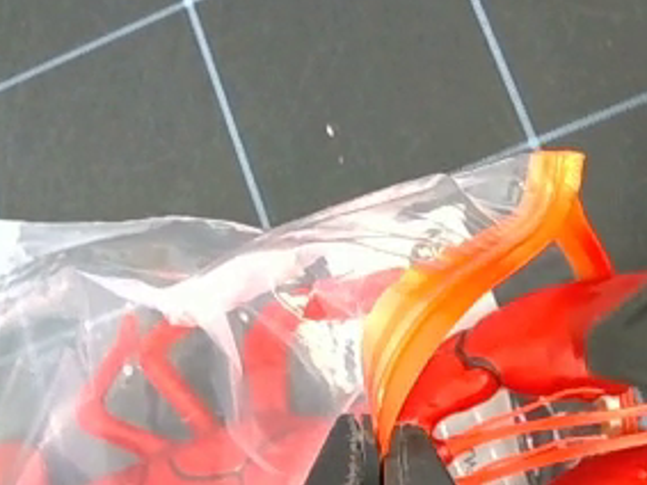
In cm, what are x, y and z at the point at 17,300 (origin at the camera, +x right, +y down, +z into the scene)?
(-11.0, 2.2, 33.2)

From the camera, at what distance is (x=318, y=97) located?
35.1 cm

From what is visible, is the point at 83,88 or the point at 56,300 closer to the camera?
the point at 56,300

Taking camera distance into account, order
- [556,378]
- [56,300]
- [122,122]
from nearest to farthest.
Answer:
1. [556,378]
2. [56,300]
3. [122,122]

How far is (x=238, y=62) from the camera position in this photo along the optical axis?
36.1 centimetres

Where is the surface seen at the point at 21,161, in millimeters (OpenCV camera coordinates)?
(-120, -32, 375)

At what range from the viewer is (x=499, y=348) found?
0.750 ft

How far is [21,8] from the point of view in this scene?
39.0 cm

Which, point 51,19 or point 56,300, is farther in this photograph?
point 51,19

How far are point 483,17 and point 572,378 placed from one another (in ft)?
0.56

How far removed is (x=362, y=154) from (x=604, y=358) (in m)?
0.16

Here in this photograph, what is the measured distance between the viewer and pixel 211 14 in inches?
14.52

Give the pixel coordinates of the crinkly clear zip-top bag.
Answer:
(81, 296)

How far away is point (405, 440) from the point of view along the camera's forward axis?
0.433 ft

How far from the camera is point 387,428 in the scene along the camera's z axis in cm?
13.5

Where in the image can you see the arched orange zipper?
(469, 273)

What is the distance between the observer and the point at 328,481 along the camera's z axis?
0.369 ft

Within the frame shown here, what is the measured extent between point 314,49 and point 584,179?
115 mm

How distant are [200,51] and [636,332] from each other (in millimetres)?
227
